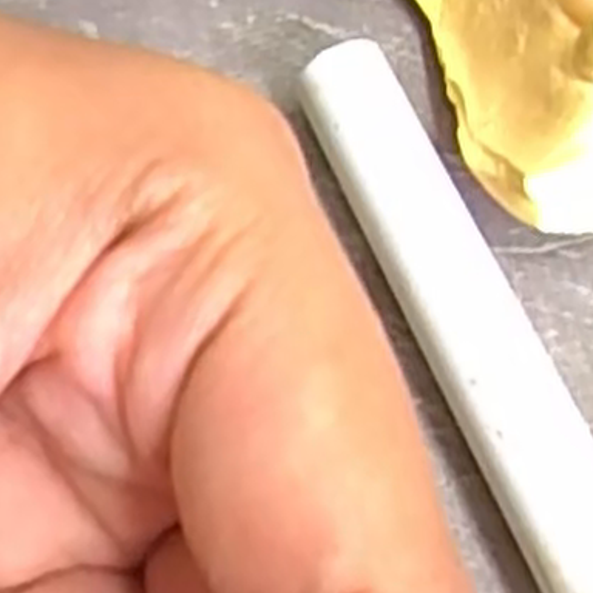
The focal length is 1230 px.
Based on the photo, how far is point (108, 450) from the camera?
100mm

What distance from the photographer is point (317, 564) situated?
0.082 meters

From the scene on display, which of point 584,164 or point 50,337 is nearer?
point 50,337

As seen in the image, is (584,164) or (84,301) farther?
(584,164)

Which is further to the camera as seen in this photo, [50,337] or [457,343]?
[457,343]

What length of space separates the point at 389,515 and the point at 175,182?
29 mm

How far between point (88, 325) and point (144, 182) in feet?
0.037

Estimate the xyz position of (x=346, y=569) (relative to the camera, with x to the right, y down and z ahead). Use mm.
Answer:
(3, 18, 82)

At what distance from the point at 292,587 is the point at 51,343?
26 millimetres

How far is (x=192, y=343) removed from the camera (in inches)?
3.55

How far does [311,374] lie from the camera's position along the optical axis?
88 mm

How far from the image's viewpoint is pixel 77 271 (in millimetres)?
92

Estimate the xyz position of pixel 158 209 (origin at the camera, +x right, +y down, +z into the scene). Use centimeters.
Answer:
(-1.0, -0.7, 9.2)

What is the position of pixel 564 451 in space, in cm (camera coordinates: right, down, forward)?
(2.7, 1.6, 12.7)

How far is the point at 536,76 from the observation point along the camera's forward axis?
5.24 inches

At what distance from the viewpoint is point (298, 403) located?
0.284 ft

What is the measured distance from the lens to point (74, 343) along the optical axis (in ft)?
0.304

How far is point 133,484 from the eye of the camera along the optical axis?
10.2 centimetres

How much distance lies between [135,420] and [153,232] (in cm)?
1.4
